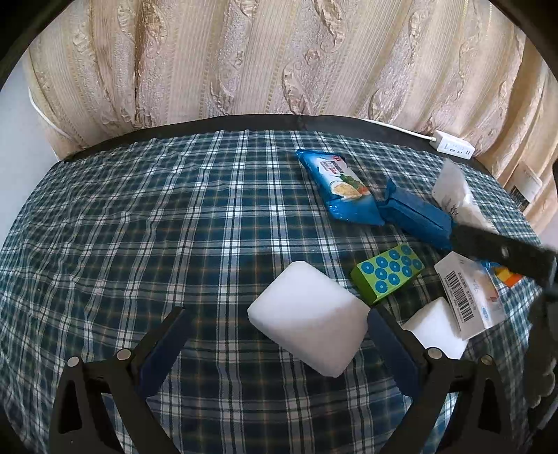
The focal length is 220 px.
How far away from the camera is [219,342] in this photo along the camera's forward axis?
0.119 m

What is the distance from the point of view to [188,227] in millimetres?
172

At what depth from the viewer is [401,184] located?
0.792 feet

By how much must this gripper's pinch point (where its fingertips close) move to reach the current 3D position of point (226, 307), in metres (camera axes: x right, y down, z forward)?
(-0.035, 0.006, 0.003)

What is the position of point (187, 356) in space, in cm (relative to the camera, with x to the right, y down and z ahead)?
(-5.7, 6.8, 11.0)

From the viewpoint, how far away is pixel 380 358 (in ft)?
0.381

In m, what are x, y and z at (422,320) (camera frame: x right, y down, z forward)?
(0.085, 0.045, 0.103)

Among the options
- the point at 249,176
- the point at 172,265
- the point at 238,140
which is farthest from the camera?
the point at 238,140

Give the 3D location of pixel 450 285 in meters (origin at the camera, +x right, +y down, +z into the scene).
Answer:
(0.117, 0.027, 0.113)

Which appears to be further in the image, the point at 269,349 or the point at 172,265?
the point at 172,265

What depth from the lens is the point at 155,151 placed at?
0.828 feet

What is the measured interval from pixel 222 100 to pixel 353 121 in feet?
0.798

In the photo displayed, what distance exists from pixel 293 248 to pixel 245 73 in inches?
11.84

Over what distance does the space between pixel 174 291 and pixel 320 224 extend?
12.9cm

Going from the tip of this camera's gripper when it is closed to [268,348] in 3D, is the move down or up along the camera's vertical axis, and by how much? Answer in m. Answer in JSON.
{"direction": "down", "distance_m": 0.027}

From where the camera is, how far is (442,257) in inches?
6.81

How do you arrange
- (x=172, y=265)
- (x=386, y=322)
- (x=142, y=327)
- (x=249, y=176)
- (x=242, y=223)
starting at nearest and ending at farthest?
1. (x=386, y=322)
2. (x=142, y=327)
3. (x=172, y=265)
4. (x=242, y=223)
5. (x=249, y=176)

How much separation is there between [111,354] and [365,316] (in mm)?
167

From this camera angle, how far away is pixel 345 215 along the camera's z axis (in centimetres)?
17.7

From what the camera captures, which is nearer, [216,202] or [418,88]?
[216,202]

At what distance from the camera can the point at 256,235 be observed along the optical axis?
172 mm

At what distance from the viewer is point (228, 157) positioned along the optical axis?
0.243 metres

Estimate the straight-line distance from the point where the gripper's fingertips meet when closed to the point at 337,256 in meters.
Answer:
0.062

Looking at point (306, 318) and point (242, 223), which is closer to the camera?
point (306, 318)

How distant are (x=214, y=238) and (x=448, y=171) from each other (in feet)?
0.867

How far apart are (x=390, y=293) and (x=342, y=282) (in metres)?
0.041

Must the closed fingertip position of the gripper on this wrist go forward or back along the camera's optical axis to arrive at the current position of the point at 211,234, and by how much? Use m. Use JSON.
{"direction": "forward", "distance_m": 0.039}
